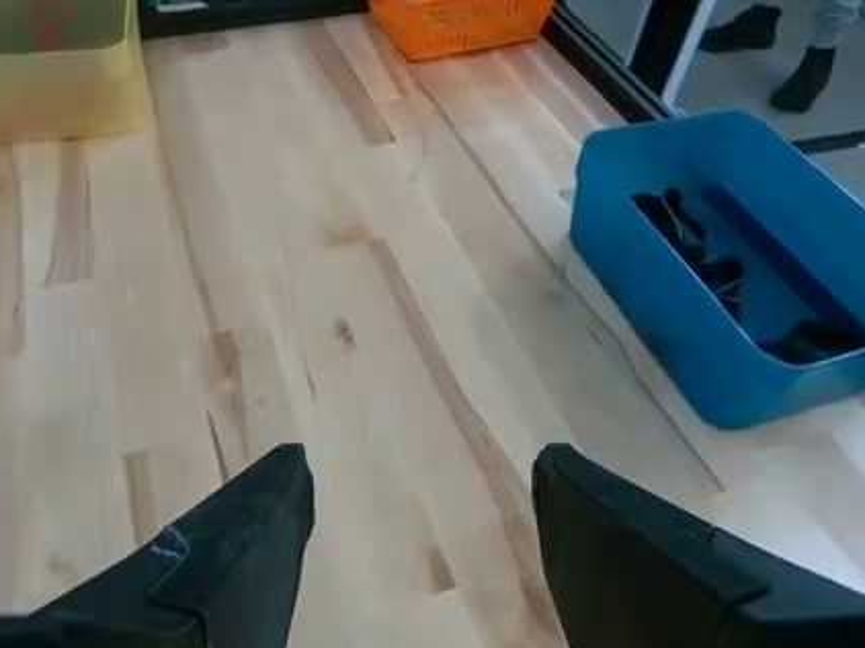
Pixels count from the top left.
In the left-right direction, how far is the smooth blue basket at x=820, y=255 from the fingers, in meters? From here, 0.253 m right.
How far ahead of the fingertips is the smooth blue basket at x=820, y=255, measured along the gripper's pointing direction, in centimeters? Approx. 29.0 cm.
